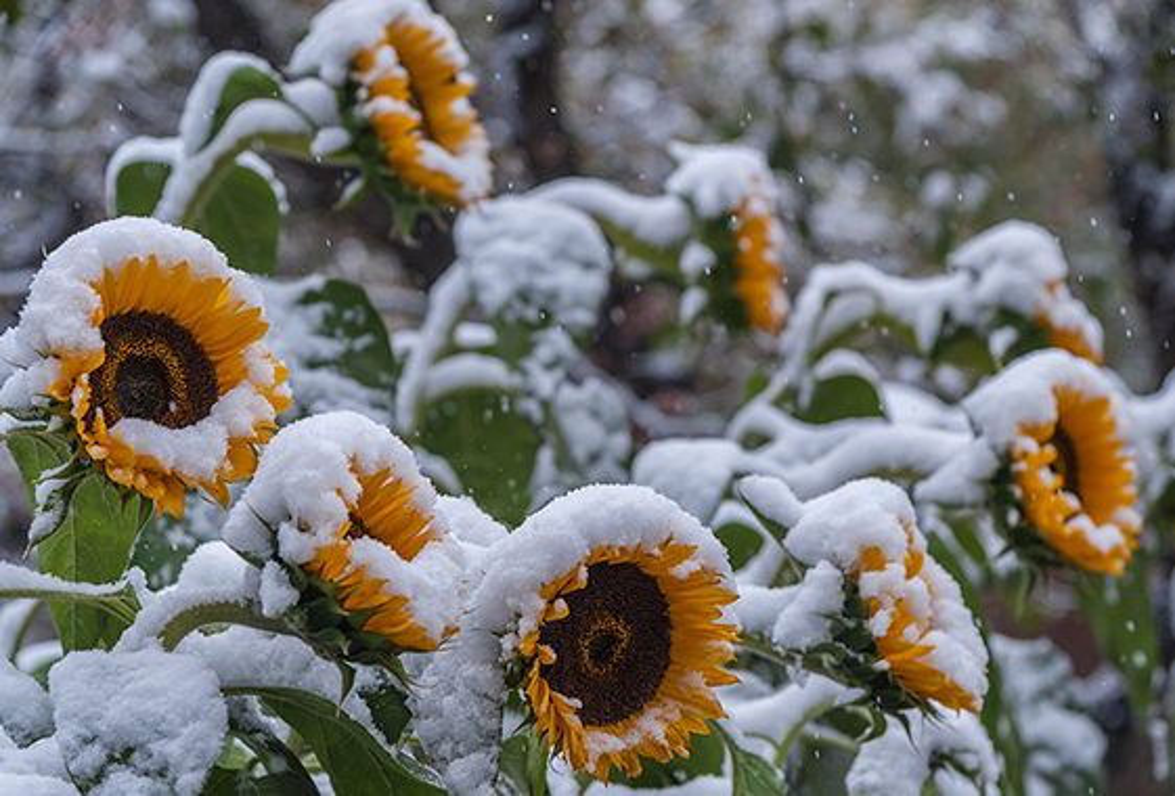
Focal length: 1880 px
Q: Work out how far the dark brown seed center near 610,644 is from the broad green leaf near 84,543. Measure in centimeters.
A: 33.6 cm.
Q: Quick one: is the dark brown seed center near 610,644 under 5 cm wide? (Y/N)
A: N.
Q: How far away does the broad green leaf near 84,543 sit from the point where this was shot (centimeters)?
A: 113.9 cm.
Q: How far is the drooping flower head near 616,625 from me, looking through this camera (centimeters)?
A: 104.4 cm.
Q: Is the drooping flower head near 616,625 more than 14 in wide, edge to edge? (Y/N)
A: N.
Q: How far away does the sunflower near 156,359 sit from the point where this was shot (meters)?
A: 1.009 m.
